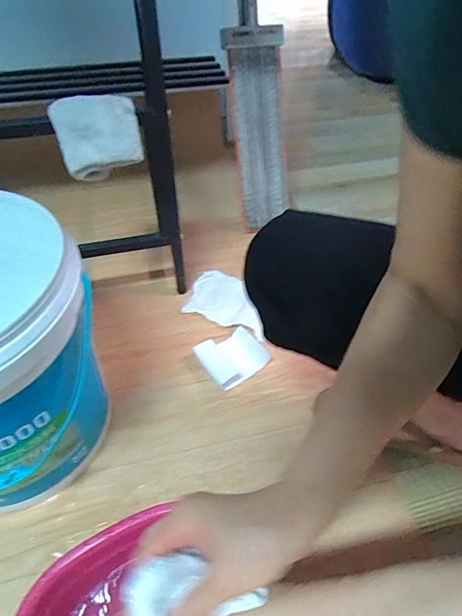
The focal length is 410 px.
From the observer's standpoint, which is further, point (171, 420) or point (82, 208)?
point (82, 208)

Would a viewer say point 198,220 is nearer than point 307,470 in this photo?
No

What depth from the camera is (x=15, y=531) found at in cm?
58.0

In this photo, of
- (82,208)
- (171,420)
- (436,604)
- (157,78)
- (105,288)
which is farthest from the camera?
(82,208)

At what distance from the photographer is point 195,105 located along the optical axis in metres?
1.205

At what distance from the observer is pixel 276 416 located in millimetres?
703

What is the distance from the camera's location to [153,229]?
3.673 feet

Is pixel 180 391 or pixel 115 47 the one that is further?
pixel 115 47

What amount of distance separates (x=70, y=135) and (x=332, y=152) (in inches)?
38.01

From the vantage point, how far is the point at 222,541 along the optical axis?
0.277 metres

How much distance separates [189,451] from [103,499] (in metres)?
0.142

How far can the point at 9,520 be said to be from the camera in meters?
0.588

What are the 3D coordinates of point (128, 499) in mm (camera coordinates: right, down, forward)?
(-151, 283, 613)

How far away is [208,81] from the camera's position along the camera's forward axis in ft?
3.558

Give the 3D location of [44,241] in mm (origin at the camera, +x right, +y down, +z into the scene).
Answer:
(-263, -93, 586)

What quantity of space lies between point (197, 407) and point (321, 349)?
28.0 centimetres

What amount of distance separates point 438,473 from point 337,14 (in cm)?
187.8

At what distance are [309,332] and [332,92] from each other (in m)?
1.575

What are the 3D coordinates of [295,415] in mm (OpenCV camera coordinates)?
(109, 182, 701)

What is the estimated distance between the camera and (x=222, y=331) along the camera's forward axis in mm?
820

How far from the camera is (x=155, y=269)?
3.159 ft

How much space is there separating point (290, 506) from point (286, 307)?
0.258 metres

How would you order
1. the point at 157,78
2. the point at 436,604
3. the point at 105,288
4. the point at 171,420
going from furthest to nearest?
1. the point at 157,78
2. the point at 105,288
3. the point at 171,420
4. the point at 436,604
